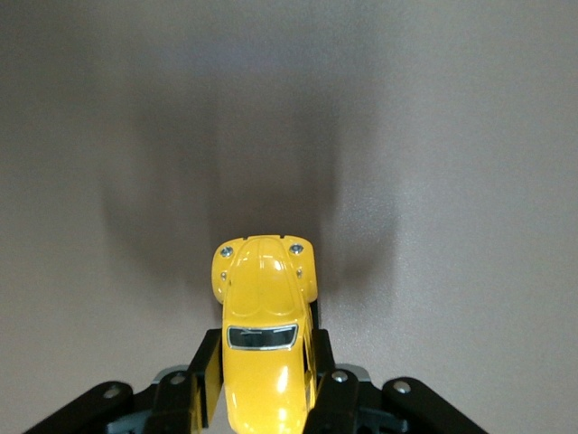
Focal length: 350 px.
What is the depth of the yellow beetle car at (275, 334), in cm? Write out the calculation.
Real size: about 3.4 cm
Opposite edges: (222, 334), (311, 334)
Apparent size = 311 - 222 = 89 px
Distance = focal length * real size / apparent size = 350 * 3.4 / 89 = 13.4 cm
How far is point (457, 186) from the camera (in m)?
0.16
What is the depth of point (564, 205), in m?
0.16
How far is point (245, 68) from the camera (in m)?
0.16
